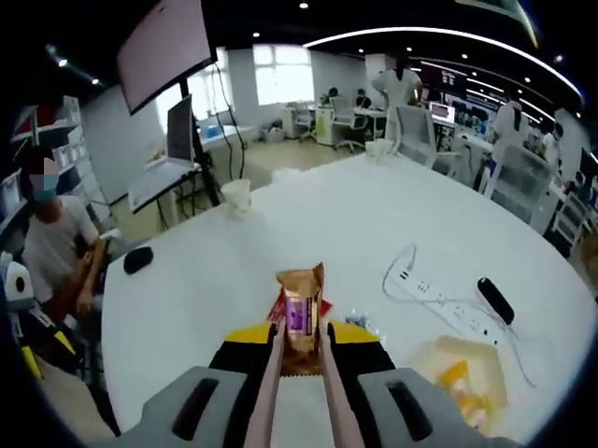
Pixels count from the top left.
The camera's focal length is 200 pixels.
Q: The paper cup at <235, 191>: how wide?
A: 5.8 cm.
